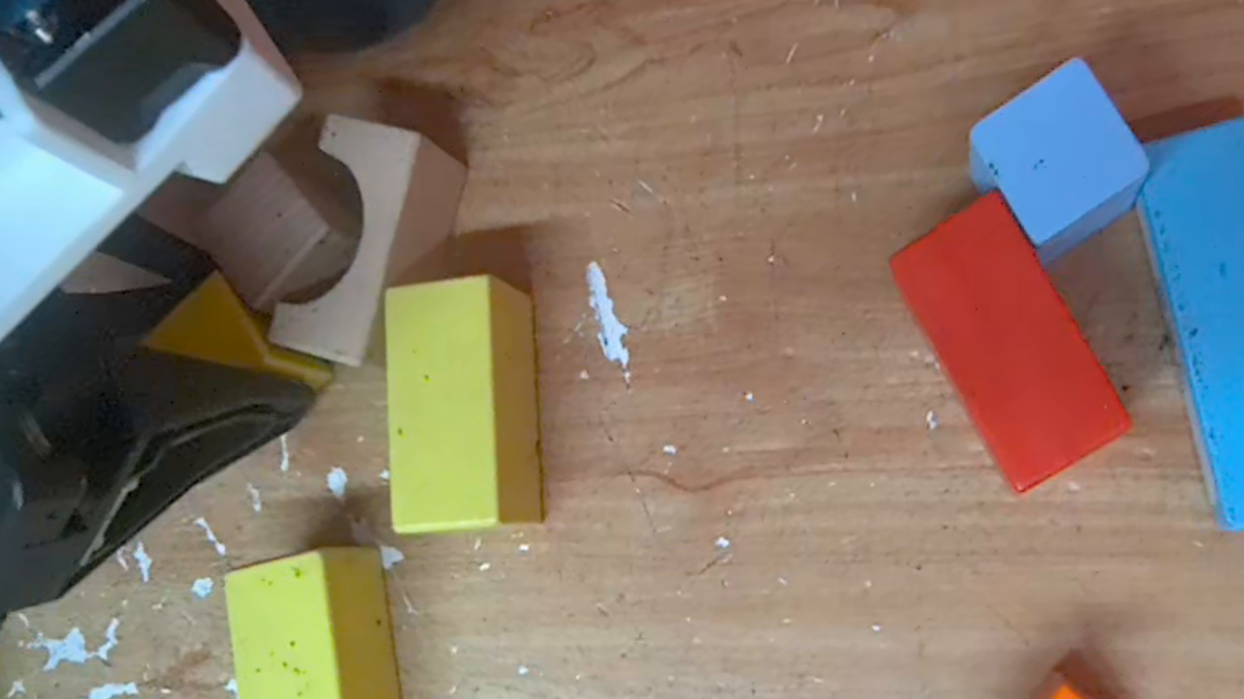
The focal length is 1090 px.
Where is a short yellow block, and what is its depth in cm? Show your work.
Position in the image: (452, 324)
Endpoints: (454, 281), (468, 530)
Apparent span = √((468 − 454)² + (530 − 281)²) = 249 px
True span ≈ 5.9 cm
Depth = focal length × true span / apparent span = 1090 × 5.9 / 249 = 25.8 cm
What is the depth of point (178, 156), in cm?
20.0
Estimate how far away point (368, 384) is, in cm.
31.4
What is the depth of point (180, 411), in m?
0.249
